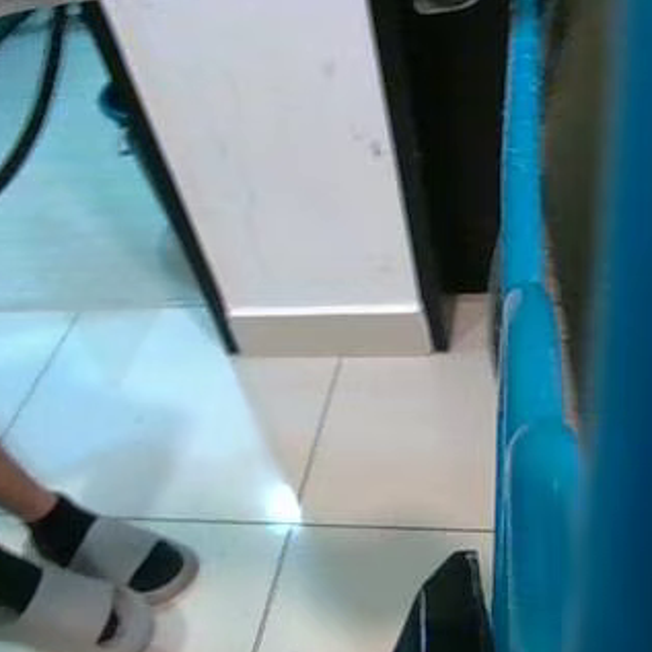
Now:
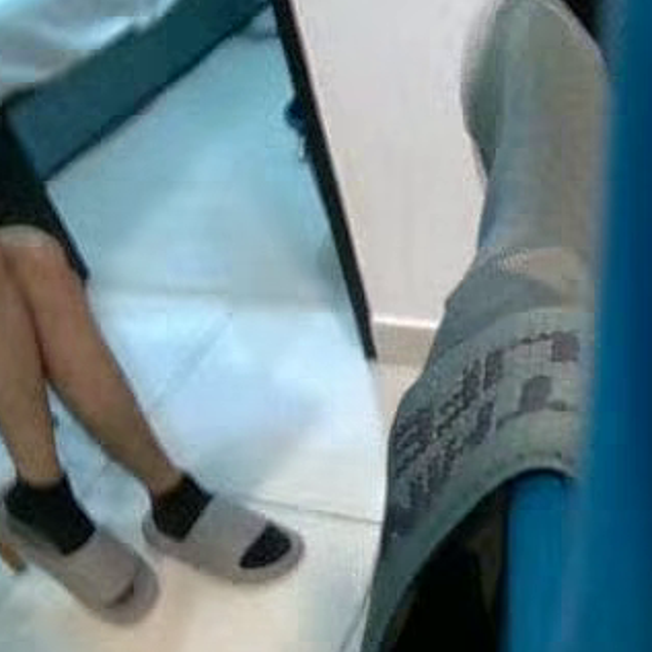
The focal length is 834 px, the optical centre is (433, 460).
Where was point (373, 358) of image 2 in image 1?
[236, 353]
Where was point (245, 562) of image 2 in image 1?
[138, 584]
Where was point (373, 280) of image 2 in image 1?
[224, 273]
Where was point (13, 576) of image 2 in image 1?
out of view
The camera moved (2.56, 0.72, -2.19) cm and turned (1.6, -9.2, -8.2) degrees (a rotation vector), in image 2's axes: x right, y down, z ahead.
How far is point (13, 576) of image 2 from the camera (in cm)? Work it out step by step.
Same point in image 1: out of view, so can't triangulate
Depth by eye ≈ 123.8 cm
